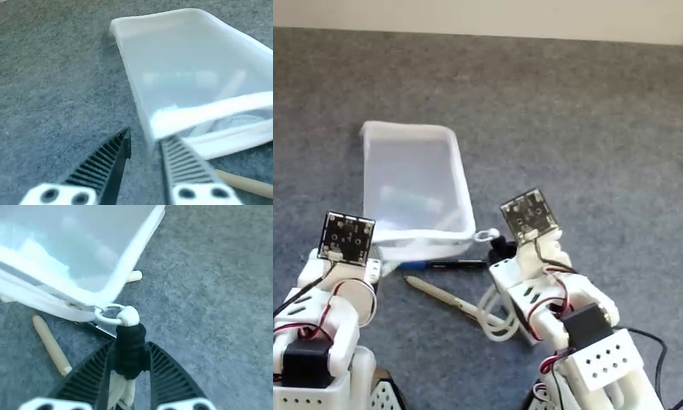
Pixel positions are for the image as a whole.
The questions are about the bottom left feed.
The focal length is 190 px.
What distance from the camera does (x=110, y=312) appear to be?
21.3 centimetres

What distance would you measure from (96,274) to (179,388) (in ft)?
0.57

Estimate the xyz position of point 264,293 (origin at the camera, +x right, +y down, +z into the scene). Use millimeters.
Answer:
(146, -17, 230)

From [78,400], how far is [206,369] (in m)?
0.15

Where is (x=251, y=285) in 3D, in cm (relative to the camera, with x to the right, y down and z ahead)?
(13.3, -2.7, 23.4)

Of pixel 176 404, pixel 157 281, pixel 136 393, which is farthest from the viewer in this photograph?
pixel 157 281

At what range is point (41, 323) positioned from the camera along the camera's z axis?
206 millimetres

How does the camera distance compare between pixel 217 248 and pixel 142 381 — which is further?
pixel 217 248

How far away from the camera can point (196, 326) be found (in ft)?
0.70

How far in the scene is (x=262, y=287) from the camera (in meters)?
0.23

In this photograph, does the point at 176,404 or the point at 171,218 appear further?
the point at 171,218

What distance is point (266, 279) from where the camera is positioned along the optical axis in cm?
23.7

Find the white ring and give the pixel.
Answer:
[107, 315]

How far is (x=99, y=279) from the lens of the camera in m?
0.22

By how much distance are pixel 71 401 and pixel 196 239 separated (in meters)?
0.24

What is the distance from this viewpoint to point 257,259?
0.25 meters

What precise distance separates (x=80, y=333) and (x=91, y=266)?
0.263 feet

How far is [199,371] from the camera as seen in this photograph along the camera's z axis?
0.20m
